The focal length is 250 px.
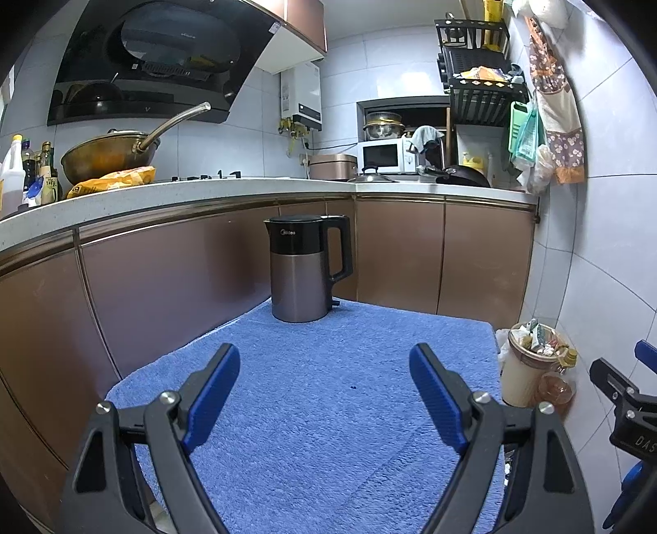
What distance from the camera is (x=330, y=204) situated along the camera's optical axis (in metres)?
1.024

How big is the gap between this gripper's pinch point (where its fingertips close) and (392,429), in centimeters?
24.1

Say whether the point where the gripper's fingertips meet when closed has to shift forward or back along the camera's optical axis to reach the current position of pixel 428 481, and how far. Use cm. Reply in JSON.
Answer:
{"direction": "forward", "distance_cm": 6.1}

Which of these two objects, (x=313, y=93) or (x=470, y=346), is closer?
(x=470, y=346)

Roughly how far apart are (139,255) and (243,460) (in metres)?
0.391

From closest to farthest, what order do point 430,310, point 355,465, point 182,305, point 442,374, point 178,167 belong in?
point 442,374 < point 355,465 < point 182,305 < point 178,167 < point 430,310

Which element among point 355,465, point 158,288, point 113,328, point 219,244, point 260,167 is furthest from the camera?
point 260,167

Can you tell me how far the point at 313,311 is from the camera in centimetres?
59.6

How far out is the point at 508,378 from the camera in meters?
0.733

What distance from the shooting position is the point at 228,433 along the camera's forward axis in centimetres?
27.7

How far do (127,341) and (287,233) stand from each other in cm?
40.9

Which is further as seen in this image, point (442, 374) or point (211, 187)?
point (211, 187)

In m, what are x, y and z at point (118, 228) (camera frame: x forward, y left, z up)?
(0.333, 0.367, 0.085)

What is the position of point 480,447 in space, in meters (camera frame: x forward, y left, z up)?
(0.048, -0.044, -0.048)

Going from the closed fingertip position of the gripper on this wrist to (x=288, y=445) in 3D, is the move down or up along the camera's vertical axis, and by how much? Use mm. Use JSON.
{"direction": "down", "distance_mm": 180}

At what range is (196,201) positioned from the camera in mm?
478

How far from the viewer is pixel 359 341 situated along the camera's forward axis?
0.502 m

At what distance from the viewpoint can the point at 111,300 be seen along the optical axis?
33.2 centimetres

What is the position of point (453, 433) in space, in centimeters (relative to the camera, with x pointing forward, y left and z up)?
(6.2, -4.1, -5.0)

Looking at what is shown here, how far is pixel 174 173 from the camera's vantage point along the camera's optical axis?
909mm

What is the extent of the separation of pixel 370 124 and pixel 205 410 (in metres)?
1.885

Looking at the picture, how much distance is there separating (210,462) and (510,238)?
4.185 ft

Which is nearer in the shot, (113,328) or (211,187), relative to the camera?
(113,328)

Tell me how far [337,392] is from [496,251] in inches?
40.52

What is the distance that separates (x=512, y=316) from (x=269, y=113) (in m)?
1.835

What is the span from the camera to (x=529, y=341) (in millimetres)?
703

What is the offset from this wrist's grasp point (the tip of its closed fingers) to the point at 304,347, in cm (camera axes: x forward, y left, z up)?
(35.8, 3.9, -10.7)
